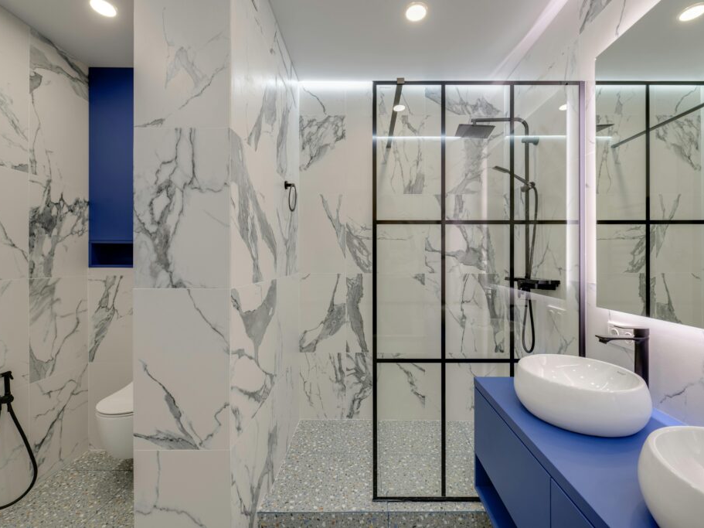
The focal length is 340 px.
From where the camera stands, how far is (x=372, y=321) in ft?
5.68

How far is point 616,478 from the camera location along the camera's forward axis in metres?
0.79

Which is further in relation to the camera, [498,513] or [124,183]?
[124,183]

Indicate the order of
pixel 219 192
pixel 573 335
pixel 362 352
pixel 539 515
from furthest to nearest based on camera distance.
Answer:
pixel 362 352 > pixel 573 335 > pixel 219 192 > pixel 539 515

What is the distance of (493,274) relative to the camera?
1684 mm

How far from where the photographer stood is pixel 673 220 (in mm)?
1071

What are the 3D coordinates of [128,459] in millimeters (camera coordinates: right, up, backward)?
(-1454, -1275, -2254)

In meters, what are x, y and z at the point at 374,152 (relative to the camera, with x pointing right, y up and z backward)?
(0.11, 0.56, -1.71)

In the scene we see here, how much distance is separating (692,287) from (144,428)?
6.35 feet

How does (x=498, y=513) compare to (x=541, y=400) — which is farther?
(x=498, y=513)

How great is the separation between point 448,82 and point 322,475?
2188mm

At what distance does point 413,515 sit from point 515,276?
49.6 inches

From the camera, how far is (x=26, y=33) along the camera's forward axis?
1955 millimetres

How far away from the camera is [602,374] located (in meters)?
1.23

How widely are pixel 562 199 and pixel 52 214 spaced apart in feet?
9.45

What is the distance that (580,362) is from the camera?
1.31 m

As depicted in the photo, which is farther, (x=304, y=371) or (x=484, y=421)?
(x=304, y=371)

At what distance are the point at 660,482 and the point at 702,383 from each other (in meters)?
0.65

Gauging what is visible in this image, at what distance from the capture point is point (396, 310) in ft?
5.69

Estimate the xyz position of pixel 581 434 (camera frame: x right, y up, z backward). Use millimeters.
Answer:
(680, -503, -989)

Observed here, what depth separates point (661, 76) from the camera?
1111mm

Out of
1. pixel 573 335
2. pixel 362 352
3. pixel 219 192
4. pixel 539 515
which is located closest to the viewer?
pixel 539 515

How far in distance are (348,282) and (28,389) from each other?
1.97 metres
